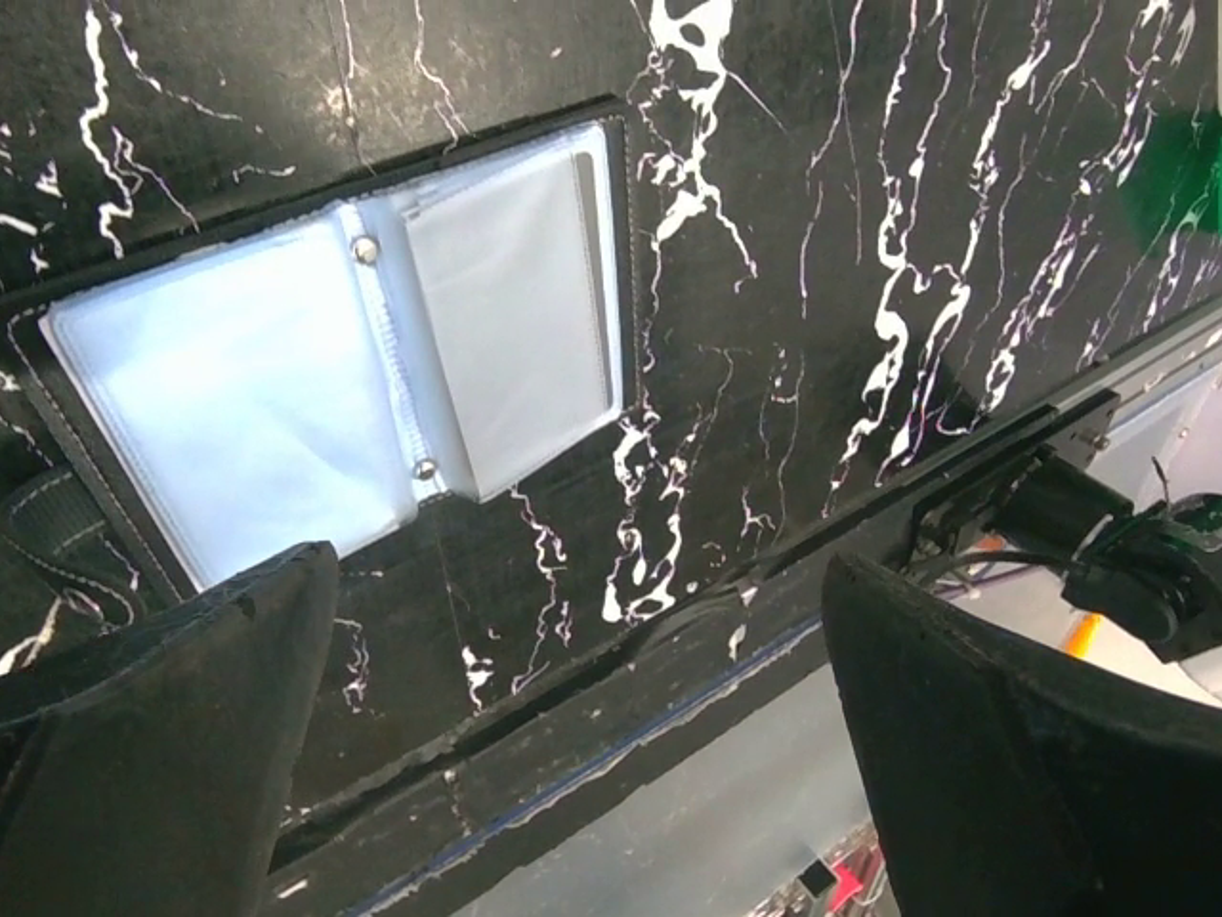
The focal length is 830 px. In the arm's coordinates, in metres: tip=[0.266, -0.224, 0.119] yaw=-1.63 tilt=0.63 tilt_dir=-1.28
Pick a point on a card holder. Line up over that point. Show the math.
Card holder: pixel (342, 371)
Where the gripper would land: (373, 349)
Error right in the image ≈ -0.009 m
Error up in the image ≈ -0.004 m
Image right, in the arm's axes = (cos(yaw), sin(yaw)) = (cos(-1.63), sin(-1.63)) = (-0.059, -0.998)
Image up, in the arm's axes = (-sin(yaw), cos(yaw)) = (0.998, -0.059)
Move = error right × image right + error up × image up = -0.009 × (-0.059, -0.998) + (-0.004) × (0.998, -0.059) = (-0.003, 0.009) m
Target = tip + move = (0.266, -0.224) + (-0.003, 0.009) = (0.263, -0.215) m
Distance to move = √((-0.003)² + 0.009²) = 0.009 m
Lined up to begin with (within 0.02 m)? 0.009 < 0.02, so yes
